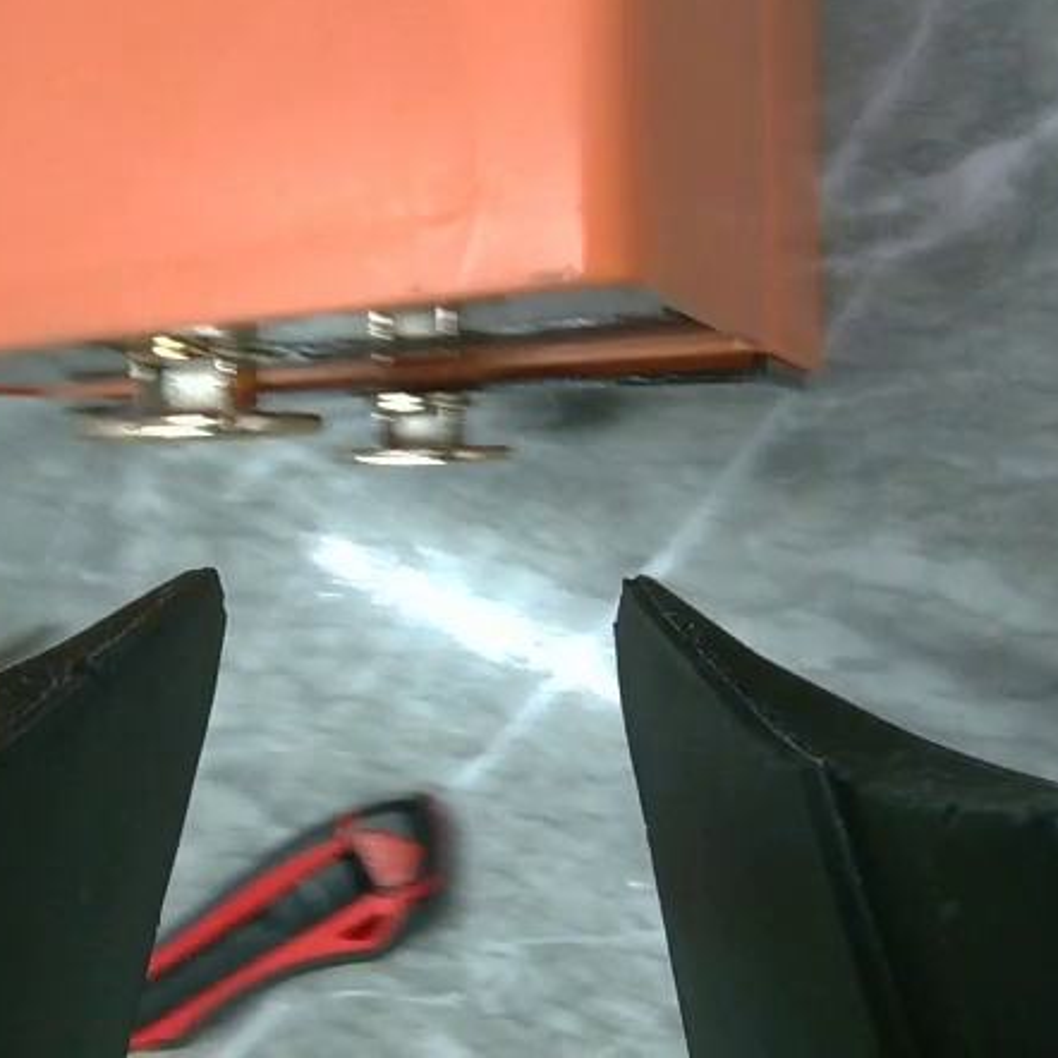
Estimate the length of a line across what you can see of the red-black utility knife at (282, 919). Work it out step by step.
Actual span: about 3.2 cm
Edge pixels: (258, 864), (305, 969)
Span in the image = sqrt((305 - 258)^2 + (969 - 864)^2) = 115 px
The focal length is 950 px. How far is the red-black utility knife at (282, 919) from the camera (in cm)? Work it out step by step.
Depth = focal length * actual span / span in the image = 950 * 3.2 / 115 = 26.4 cm
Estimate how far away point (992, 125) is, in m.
0.195
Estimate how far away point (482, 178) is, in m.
0.087
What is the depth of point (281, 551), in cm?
28.6
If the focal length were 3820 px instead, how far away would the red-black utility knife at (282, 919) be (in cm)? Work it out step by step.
Depth = focal length * actual span / span in the image = 3820 * 3.2 / 115 = 106.3 cm
